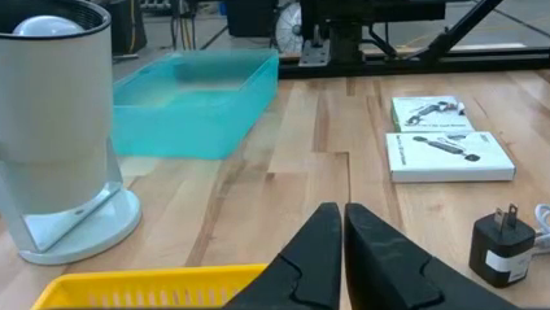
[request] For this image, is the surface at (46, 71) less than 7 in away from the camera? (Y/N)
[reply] N
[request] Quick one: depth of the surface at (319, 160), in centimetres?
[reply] 37.7 cm
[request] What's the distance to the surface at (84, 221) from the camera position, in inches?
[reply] 13.4 in
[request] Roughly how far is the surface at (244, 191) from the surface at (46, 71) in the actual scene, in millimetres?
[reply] 165 mm
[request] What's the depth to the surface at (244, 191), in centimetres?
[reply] 35.2 cm
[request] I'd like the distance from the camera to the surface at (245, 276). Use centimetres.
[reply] 23.2 cm
